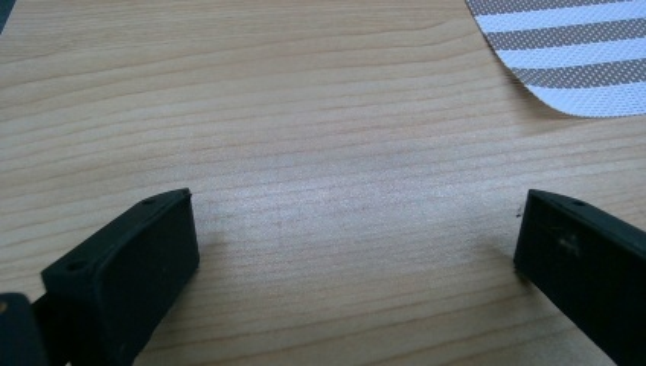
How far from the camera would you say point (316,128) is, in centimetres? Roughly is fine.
12 cm.
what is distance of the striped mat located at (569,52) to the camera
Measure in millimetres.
132 mm.
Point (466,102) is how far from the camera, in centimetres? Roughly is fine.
12 cm.
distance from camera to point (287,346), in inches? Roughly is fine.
3 in.
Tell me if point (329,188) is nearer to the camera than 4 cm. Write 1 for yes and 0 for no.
0
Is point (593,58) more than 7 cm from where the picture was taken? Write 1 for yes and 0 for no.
1
